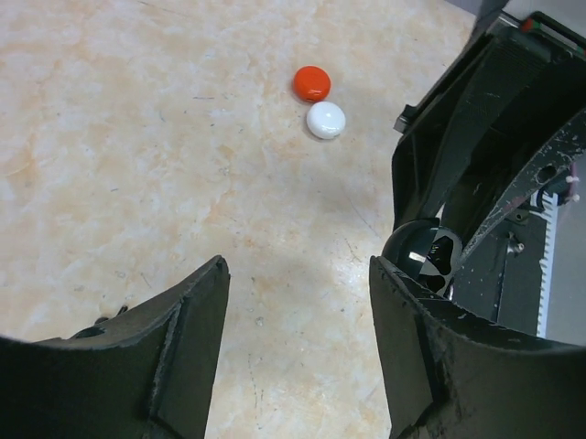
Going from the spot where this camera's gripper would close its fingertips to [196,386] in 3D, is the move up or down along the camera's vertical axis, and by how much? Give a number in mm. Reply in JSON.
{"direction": "down", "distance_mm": 30}

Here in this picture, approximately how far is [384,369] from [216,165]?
1.085ft

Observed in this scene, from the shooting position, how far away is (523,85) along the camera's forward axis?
0.509 ft

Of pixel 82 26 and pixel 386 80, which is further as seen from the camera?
pixel 386 80

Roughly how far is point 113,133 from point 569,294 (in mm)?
585

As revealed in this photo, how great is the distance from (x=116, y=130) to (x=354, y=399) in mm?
386

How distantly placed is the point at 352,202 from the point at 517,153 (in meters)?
0.252

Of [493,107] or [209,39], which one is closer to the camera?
[493,107]

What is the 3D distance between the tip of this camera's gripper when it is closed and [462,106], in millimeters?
107

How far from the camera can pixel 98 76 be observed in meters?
0.414

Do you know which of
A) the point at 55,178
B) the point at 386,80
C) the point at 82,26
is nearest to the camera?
the point at 55,178

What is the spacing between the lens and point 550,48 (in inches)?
6.03

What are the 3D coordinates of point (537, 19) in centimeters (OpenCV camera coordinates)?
(10.6, -8.9, 15.6)

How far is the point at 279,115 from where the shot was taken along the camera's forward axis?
1.473 ft

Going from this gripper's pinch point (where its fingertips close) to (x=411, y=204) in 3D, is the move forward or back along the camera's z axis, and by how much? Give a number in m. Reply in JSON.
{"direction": "forward", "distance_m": 0.052}

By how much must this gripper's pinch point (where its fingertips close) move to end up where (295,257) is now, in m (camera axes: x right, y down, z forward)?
(-0.004, 0.022, 0.244)

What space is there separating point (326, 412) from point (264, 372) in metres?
0.073

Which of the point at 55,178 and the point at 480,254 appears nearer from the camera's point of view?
the point at 55,178

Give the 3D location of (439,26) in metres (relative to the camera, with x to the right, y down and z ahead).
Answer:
(0.228, -0.309, 0.567)

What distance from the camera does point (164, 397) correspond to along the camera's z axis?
0.262 feet

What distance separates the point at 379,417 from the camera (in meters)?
0.358

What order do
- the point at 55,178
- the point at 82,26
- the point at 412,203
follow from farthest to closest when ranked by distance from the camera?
1. the point at 82,26
2. the point at 55,178
3. the point at 412,203

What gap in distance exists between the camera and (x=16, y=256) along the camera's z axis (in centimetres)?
33.6

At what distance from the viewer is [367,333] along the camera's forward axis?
1.259 ft

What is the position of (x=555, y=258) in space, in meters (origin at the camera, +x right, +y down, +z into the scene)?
(0.337, 0.050, 0.463)

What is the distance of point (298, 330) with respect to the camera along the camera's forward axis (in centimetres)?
36.9

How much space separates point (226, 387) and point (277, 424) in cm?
6.0
